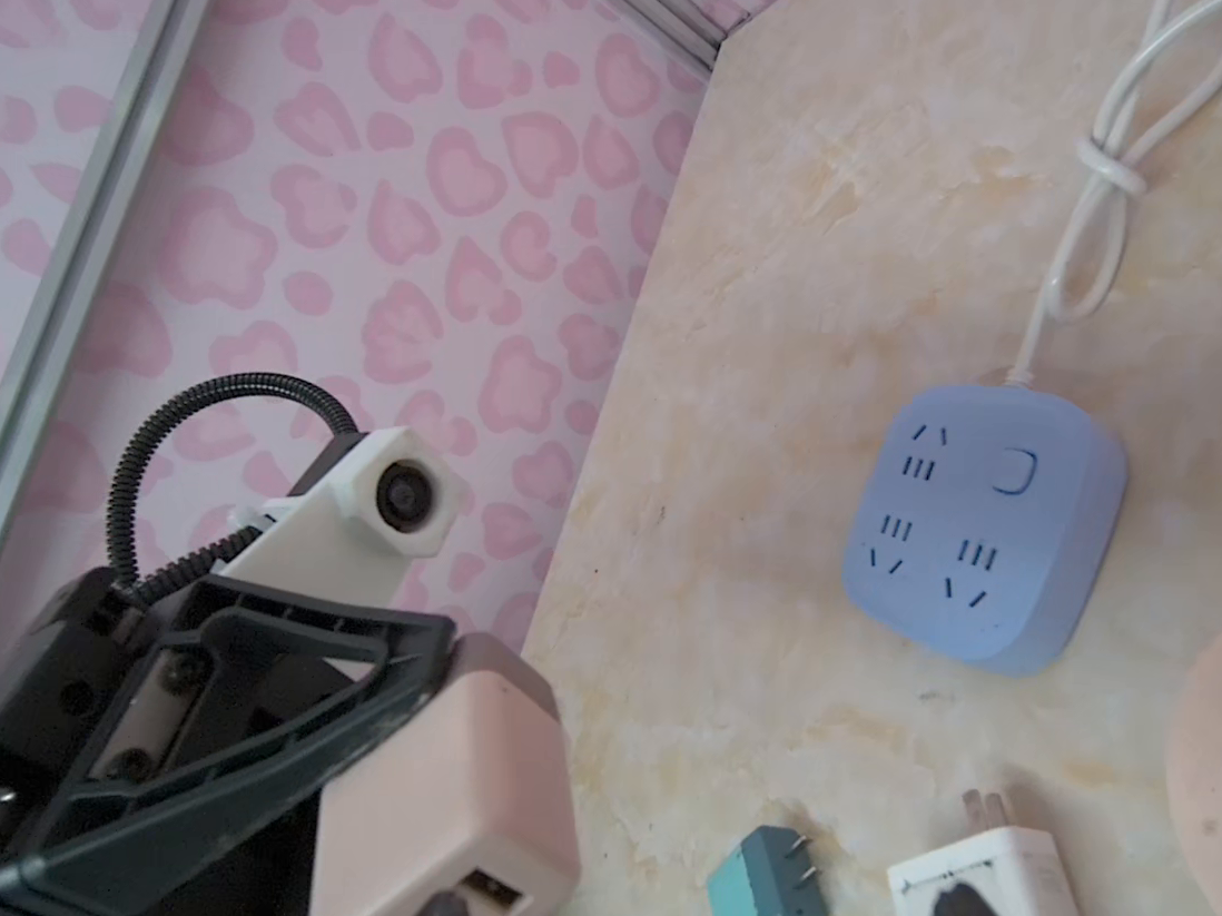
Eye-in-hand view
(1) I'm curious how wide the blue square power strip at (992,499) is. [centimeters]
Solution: Looks like 9.6 cm.
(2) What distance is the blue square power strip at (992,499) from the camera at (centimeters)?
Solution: 27.9 cm.
